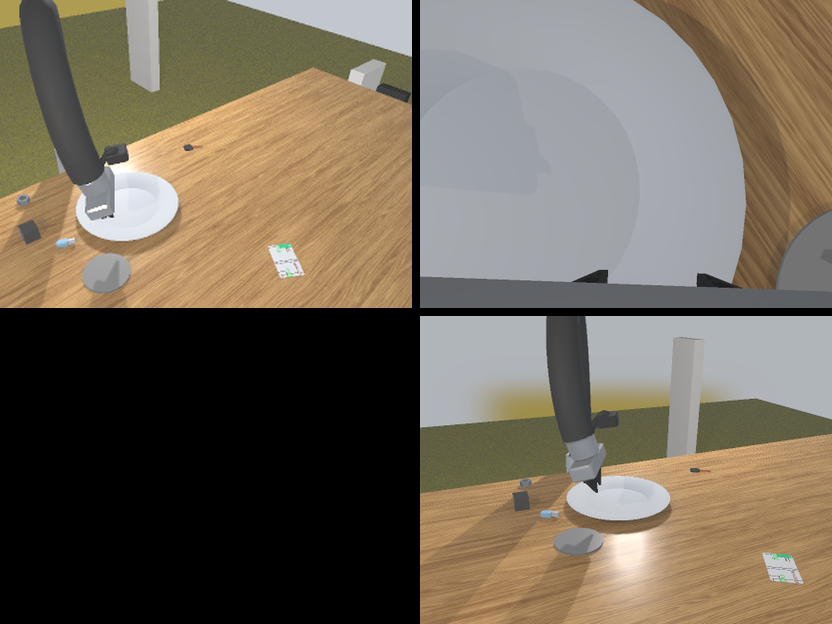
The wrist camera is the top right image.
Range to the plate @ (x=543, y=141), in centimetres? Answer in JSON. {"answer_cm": 21.2}
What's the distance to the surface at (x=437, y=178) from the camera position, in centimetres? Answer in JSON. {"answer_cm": 21.5}
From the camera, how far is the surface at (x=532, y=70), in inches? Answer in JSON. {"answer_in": 8.6}
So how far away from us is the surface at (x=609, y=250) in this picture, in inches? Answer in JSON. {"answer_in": 7.9}
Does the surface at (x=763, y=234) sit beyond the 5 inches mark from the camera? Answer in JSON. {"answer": true}
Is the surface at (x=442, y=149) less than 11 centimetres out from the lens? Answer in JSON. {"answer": false}
